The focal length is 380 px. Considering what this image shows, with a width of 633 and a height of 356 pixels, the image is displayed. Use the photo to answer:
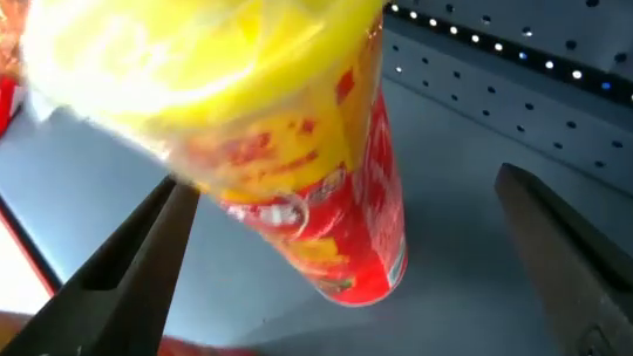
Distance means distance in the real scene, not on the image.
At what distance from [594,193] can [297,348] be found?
21.5 cm

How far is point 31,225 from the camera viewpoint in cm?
32.9

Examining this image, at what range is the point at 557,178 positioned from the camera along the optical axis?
256 mm

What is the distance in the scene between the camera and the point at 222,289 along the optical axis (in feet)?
0.877

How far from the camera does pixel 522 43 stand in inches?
9.40

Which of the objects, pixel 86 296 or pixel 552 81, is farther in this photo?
pixel 552 81

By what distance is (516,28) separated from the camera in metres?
0.235

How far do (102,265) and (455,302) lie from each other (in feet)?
0.681

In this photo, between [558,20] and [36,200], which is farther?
[36,200]

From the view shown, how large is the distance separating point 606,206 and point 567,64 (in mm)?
93

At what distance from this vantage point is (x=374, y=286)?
0.210 meters

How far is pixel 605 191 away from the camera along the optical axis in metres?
0.246

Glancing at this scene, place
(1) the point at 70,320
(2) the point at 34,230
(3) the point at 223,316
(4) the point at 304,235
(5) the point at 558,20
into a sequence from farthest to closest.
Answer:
(2) the point at 34,230 > (3) the point at 223,316 > (5) the point at 558,20 > (4) the point at 304,235 > (1) the point at 70,320

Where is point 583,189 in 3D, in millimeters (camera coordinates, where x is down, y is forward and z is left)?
(7, 249, -174)

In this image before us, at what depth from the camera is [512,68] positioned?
0.248m

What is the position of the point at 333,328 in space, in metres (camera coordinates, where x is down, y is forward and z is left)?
(0.095, 0.239, -0.011)

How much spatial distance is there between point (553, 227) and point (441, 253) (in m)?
0.161
